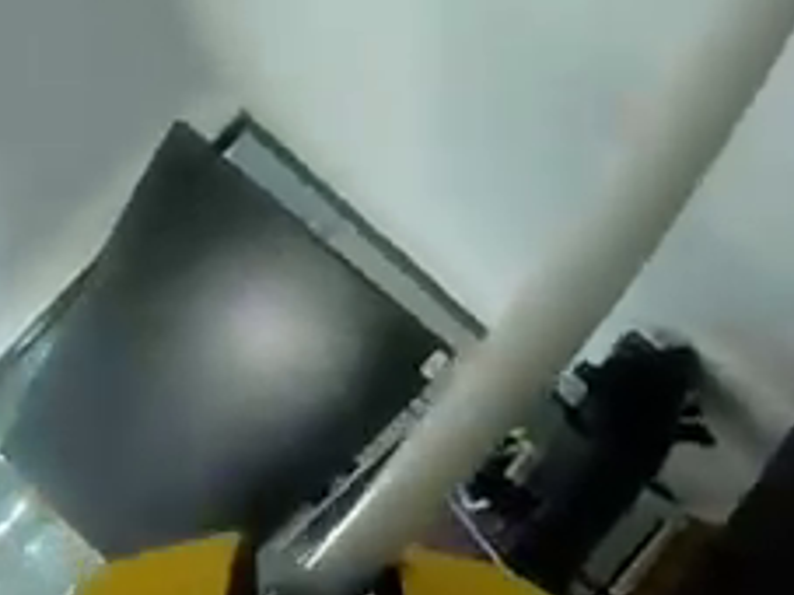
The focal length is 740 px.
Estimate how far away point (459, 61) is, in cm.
130.8
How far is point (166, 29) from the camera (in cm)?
230.9
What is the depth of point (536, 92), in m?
1.185
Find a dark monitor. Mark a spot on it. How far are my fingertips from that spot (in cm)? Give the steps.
Where the fingertips would meet: pixel (374, 514), depth ≈ 12.8 cm
Dark monitor: pixel (225, 362), depth ≈ 81.6 cm
Ahead = object depth - fingertip depth = 81.6 - 12.8 = 68.8 cm
Right of the fingertips ≈ -10.9 cm
Down from the fingertips ≈ 11.4 cm
Straight-line distance = sqrt(ahead^2 + right^2 + down^2) = sqrt(68.8^2 + (-10.9)^2 + 11.4^2) = 70.6 cm
